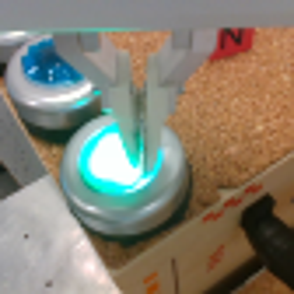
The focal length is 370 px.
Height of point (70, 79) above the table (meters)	0.04
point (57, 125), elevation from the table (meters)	0.02
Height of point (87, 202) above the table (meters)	0.04
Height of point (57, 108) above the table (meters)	0.04
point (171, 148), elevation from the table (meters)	0.04
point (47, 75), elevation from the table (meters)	0.05
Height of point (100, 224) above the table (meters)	0.03
